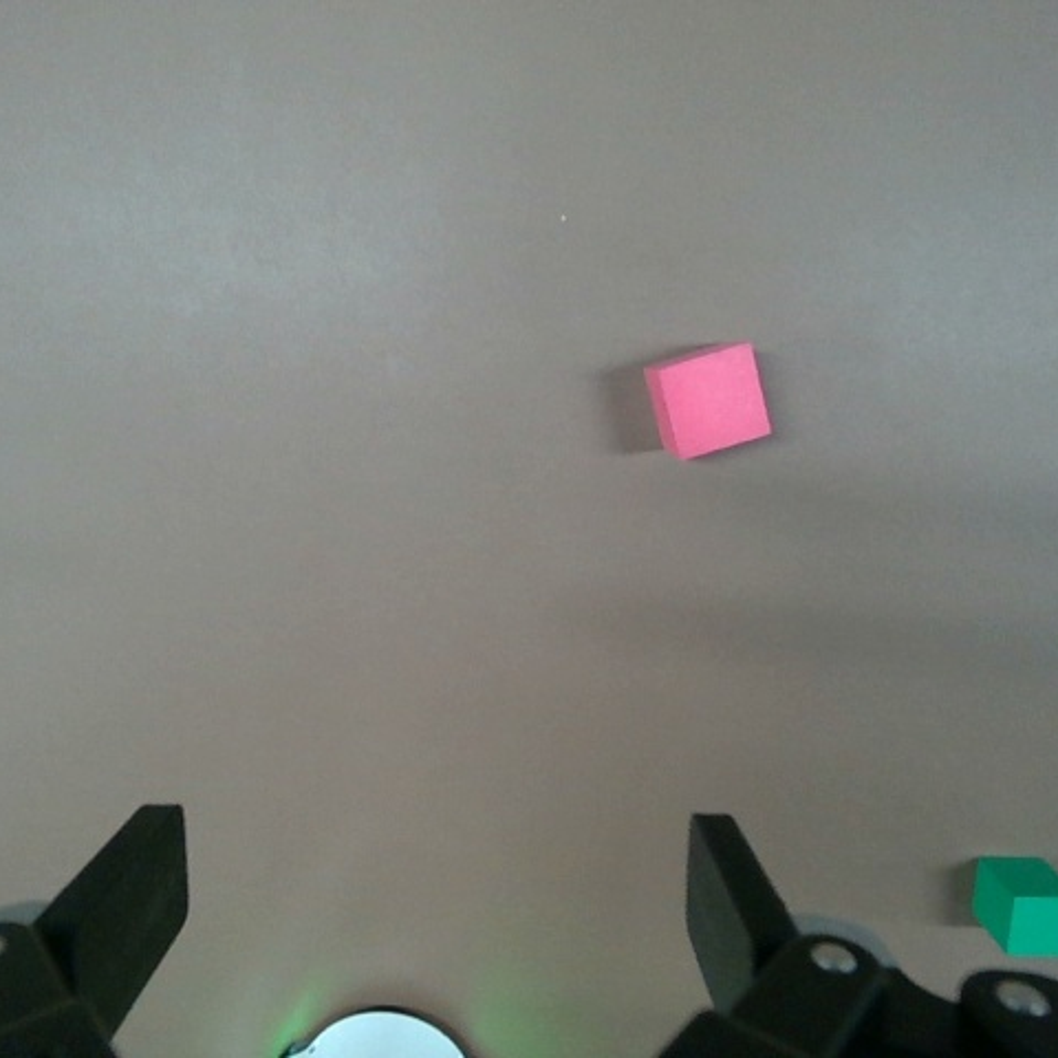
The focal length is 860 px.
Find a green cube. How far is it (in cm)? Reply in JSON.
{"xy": [1026, 904], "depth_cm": 62.3}
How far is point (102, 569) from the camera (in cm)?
63.8
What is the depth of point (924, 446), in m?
0.59
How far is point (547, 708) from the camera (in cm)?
64.9
